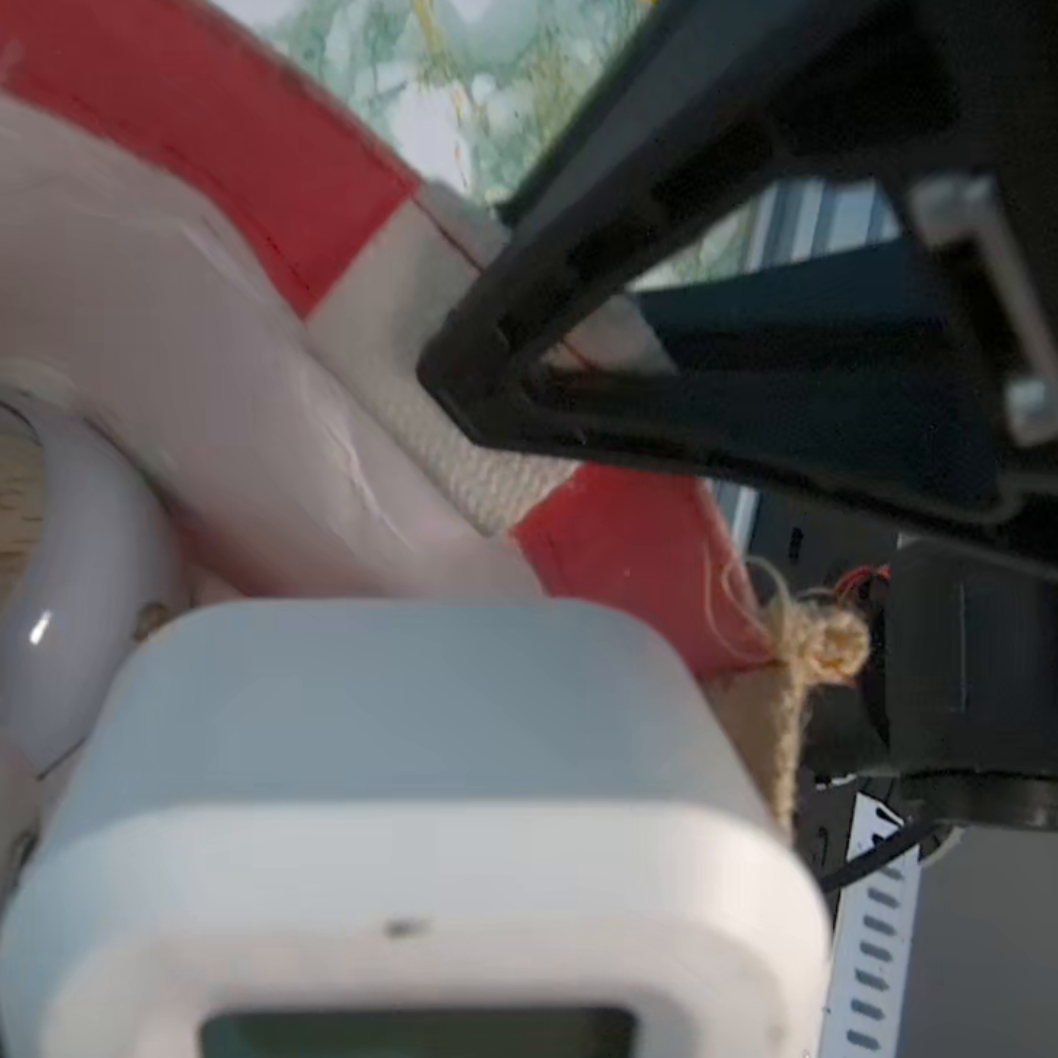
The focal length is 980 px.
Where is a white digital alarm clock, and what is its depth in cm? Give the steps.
Location: (417, 925)
Edges: (5, 1046), (813, 1046)
Size in pixels = 813 - 5 = 808 px
True size ≈ 5.3 cm
Depth = focal length * true size / size in pixels = 980 * 5.3 / 808 = 6.4 cm
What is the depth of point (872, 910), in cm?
41.8
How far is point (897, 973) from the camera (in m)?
0.416
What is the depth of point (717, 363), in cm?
11.8
